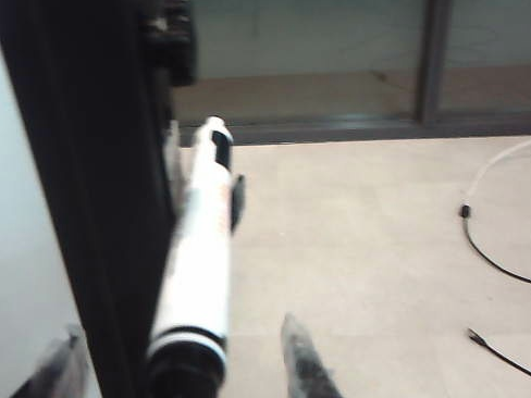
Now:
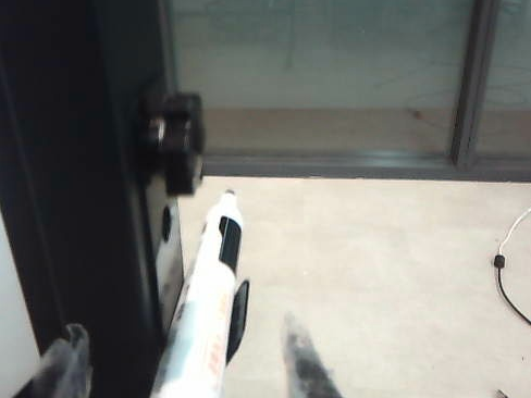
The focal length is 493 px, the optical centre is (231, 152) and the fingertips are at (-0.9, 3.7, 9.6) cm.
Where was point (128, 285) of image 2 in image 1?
[143, 163]
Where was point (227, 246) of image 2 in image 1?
[221, 153]
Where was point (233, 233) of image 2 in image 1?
[225, 145]
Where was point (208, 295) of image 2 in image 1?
[209, 185]
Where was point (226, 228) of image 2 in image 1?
[218, 139]
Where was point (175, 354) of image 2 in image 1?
[186, 225]
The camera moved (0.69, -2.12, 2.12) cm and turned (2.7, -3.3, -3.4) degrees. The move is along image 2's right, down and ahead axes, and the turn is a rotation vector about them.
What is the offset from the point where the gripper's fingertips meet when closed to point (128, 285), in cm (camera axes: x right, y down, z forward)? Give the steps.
In image 1: (143, 163)
Lens distortion: small
Corrected for the turn = (143, 163) rotated by (-2.7, 3.3, 3.4) degrees = (171, 182)
Disparity in y = 182 - 285 = -103 px
Pixels from centre = 182 - 152 = 30 px
Depth = (focal length · move down - pixels from centre · move ahead) / disparity = (493 · (-2.12) - 30 · 2.12) / (-103) = (-1045.16 - 63.6) / (-103) = -1108.76 / (-103) = 10.8 cm
Right of the camera = (x - centre x) · depth / focal length = (128 - 231) · 10.8 / 493 = -2.3 cm
Down from the camera = (y - centre y) · depth / focal length = (285 - 152) · 10.8 / 493 = 2.9 cm
Offset = (right, down, depth) - fingertips = (-2.3, 2.9, 10.8) - (-0.9, 3.7, 9.6) = (-1.4, -0.8, 1.2) cm
Between the fingers? maybe
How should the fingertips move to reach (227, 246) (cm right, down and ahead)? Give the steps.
In image 1: (221, 153)
Lens distortion: small
Corrected for the turn = (221, 153) rotated by (-2.7, 3.3, 3.4) degrees = (249, 176)
Disparity in y = 176 - 246 = -70 px
Pixels from centre = 176 - 152 = 24 px
Depth = (focal length · move down - pixels from centre · move ahead) / disparity = (493 · (-2.12) - 24 · 2.12) / (-70) = (-1045.16 - 50.88) / (-70) = -1096.04 / (-70) = 15.7 cm
Right of the camera = (x - centre x) · depth / focal length = (227 - 231) · 15.7 / 493 = -0.1 cm
Down from the camera = (y - centre y) · depth / focal length = (246 - 152) · 15.7 / 493 = 3.0 cm
Offset = (right, down, depth) - fingertips = (-0.1, 3.0, 15.7) - (-0.9, 3.7, 9.6) = (0.8, -0.7, 6.1) cm
Between the fingers? no
